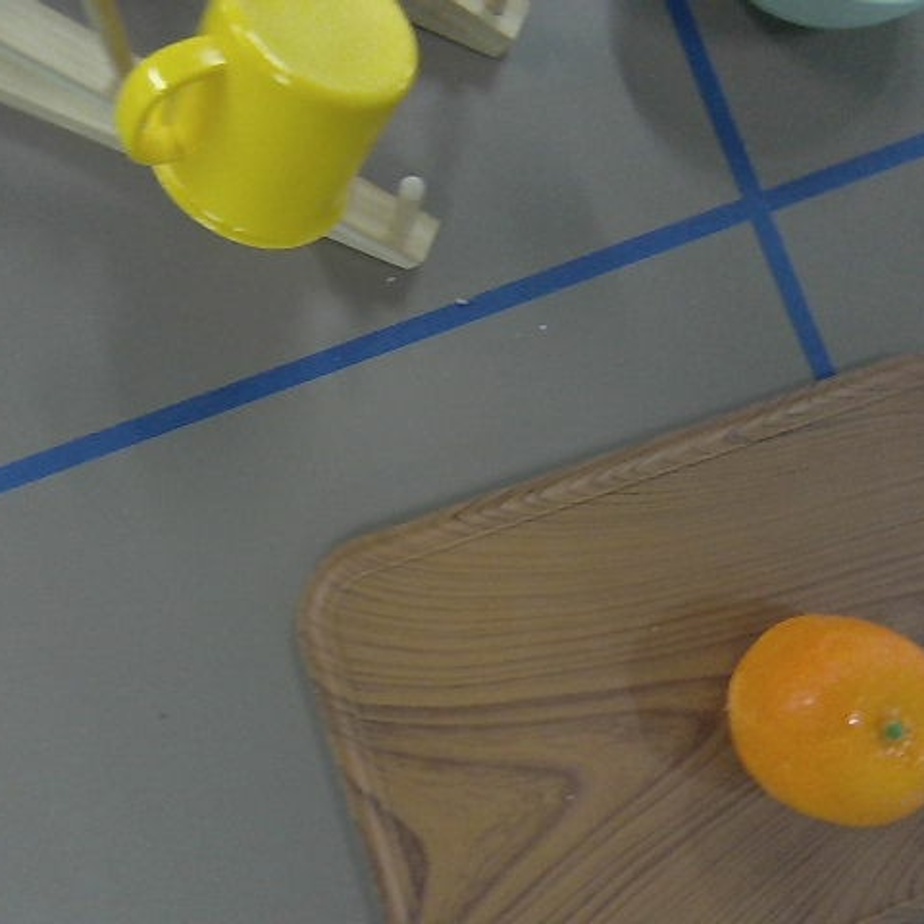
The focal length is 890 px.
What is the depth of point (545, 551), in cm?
35.0
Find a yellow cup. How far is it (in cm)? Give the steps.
Location: (255, 116)
Edges: (173, 45), (368, 149)
Apparent span = √((368 - 173)² + (149 - 45)²) = 221 px
Physical span ≈ 6.5 cm
Depth = focal length · physical span / apparent span = 890 · 6.5 / 221 = 26.2 cm
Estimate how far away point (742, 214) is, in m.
0.383
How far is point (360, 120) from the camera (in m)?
0.269
